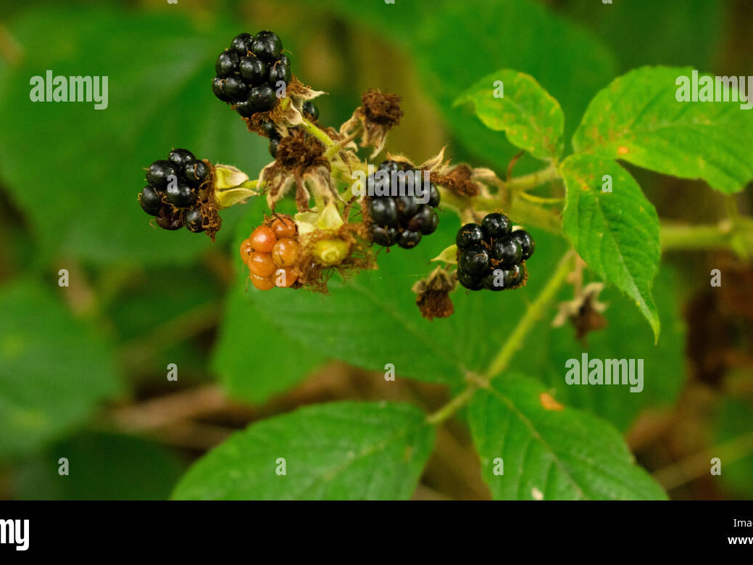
- Please tell me the depth of the thorny stem at (509,341) as seen from the camera.
- 23.4 cm or so.
- Distance of the leaf with spots at (318,457) from the lens?
- About 22.9 cm.
- Give me the direct distance from the thorny stem at (509,341) to the leaf with spots at (318,457).
- That's roughly 5.0 cm.
